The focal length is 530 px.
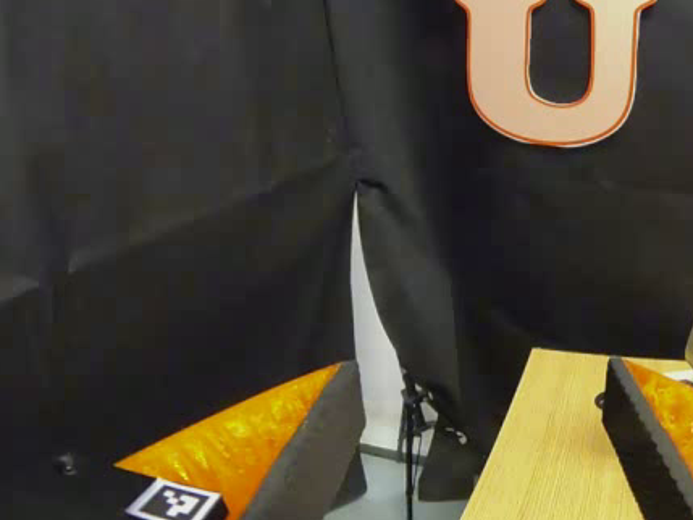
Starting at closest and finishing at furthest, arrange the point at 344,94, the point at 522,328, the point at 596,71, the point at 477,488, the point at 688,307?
the point at 477,488 → the point at 596,71 → the point at 688,307 → the point at 344,94 → the point at 522,328

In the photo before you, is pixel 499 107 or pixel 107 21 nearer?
pixel 107 21

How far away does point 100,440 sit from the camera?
0.49 metres

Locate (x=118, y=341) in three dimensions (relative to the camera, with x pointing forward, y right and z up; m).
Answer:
(0.517, -0.248, -0.108)

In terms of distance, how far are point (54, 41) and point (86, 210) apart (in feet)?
0.62

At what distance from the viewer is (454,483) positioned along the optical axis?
1271mm

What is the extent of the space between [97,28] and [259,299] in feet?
1.49

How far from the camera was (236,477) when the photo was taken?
4.09 inches

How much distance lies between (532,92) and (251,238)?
514mm

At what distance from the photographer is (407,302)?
1.08 metres

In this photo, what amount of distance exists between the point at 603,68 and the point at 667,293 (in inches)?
17.69

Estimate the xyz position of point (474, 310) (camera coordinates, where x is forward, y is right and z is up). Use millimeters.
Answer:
(1072, 264, -127)

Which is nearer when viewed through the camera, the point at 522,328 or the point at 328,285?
the point at 328,285

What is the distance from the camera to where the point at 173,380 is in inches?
23.36

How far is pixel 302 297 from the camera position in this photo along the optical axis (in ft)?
2.76

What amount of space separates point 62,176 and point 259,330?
38.1 cm

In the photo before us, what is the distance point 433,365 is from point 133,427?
0.75m

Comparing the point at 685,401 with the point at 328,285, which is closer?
the point at 685,401

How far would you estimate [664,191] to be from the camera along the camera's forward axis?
27.40 inches

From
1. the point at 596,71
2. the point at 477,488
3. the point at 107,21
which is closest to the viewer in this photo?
the point at 107,21

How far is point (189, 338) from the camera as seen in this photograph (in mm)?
617

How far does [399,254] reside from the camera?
104.4 cm

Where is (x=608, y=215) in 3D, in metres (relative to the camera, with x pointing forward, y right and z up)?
(0.773, 0.430, 0.073)
